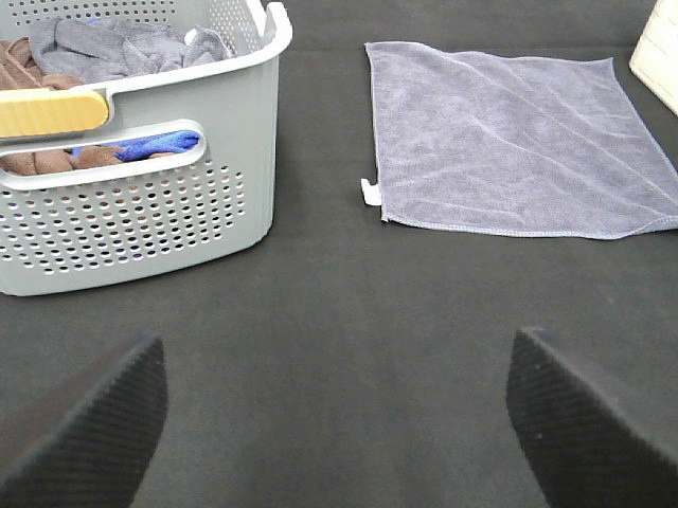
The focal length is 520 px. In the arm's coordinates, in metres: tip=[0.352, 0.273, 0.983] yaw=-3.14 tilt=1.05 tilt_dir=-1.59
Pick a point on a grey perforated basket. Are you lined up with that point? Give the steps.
Grey perforated basket: at (139, 202)
Going straight down, the gripper lands: below the picture
Error right in the picture ≈ -0.124 m
Error up in the picture ≈ 0.190 m
Picture right, in the arm's axes = (cos(yaw), sin(yaw)) = (cos(-3.14), sin(-3.14)) = (-1.000, -0.002)
Picture up, in the arm's axes = (-sin(yaw), cos(yaw)) = (0.002, -1.000)
Move = error right * picture right + error up * picture up = -0.124 * (-1.000, -0.002) + 0.190 * (0.002, -1.000) = (0.124, -0.190) m
Goal = tip + move = (0.352, 0.273) + (0.124, -0.190) = (0.476, 0.083) m
Length of the move = sqrt(0.124^2 + (-0.190)^2) = 0.227 m
Lined up (within 0.02 m)? 0.227 >= 0.02, so no
